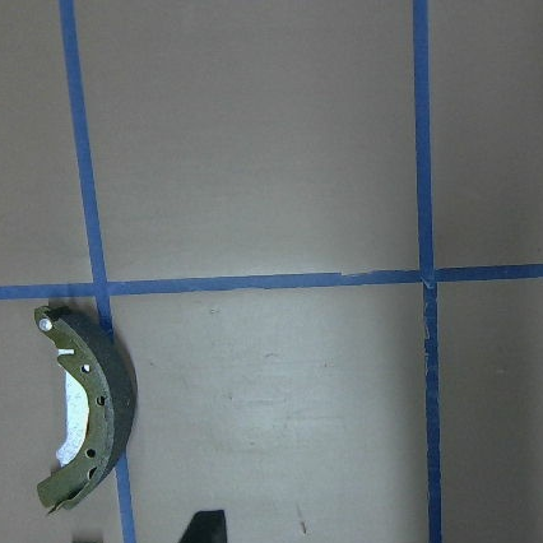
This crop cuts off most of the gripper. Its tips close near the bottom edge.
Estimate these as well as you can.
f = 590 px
- fingertip-to-shoe at x=93, y=409 distance: 336mm
